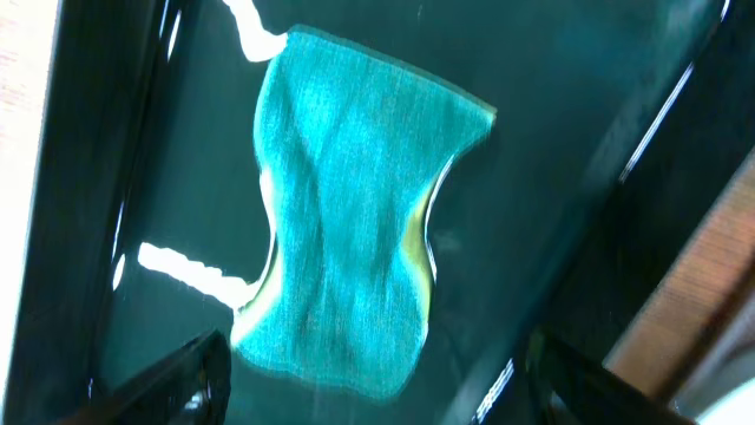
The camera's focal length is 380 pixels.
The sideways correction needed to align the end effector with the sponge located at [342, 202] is 1.0 centimeters to the left.
